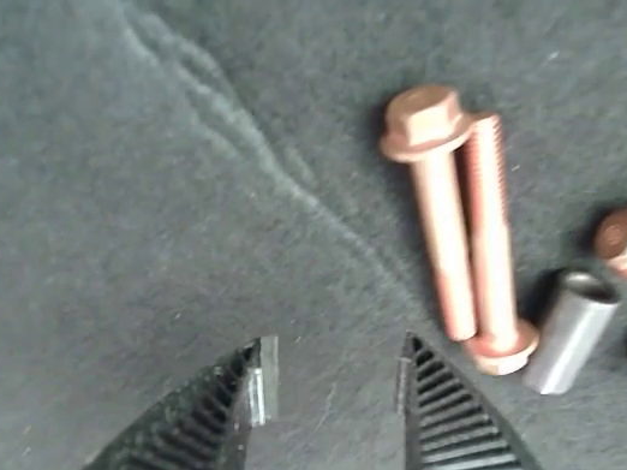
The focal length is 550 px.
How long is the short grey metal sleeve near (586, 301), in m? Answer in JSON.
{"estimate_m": 0.034}
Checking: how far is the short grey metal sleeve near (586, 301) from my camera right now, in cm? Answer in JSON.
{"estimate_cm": 13.6}
